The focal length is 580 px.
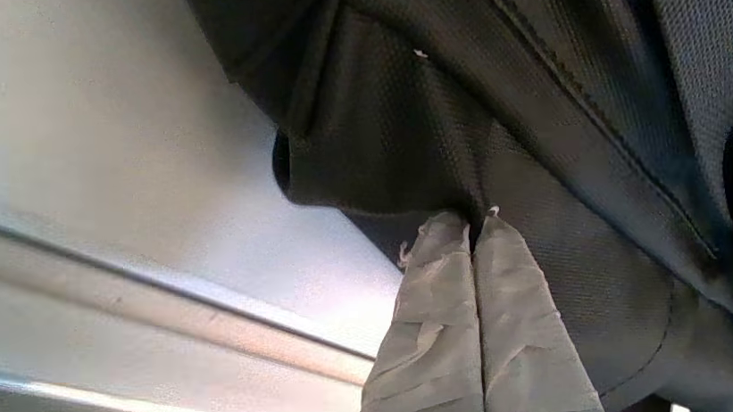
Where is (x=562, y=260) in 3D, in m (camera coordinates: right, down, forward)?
(0.055, 0.015, 0.159)

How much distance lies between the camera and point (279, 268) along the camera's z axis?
0.193 metres

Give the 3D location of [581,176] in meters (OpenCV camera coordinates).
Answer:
(0.056, -0.008, 0.148)

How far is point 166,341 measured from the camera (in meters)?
0.167

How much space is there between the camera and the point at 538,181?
0.149 m

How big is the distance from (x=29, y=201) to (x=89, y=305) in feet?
0.095

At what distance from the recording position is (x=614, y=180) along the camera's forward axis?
153 millimetres

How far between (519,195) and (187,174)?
0.094 m

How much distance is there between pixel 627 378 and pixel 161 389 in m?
0.148

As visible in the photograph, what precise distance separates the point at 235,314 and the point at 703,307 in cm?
15.5

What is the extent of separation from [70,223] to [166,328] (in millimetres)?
39

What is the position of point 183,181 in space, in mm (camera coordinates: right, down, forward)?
(-52, -7, 171)

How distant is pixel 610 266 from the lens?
16.7 centimetres

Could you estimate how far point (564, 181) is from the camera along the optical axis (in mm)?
149

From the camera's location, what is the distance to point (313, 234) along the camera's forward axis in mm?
203

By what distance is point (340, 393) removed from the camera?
0.209 meters

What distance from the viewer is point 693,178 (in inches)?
6.36

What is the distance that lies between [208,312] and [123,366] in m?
0.028
